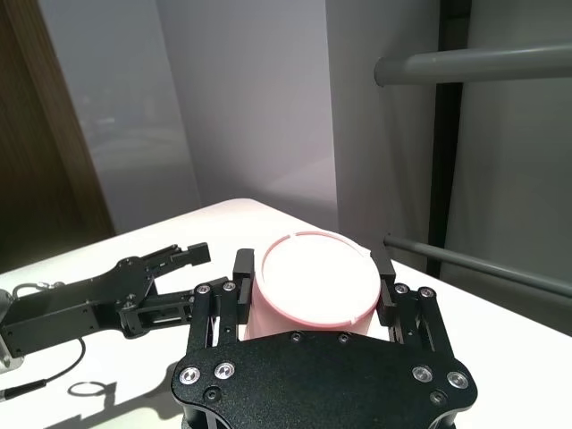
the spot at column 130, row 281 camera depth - 26.7 centimetres
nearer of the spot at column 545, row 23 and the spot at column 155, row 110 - The spot at column 545, row 23
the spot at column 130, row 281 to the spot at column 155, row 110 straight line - 70.2 centimetres
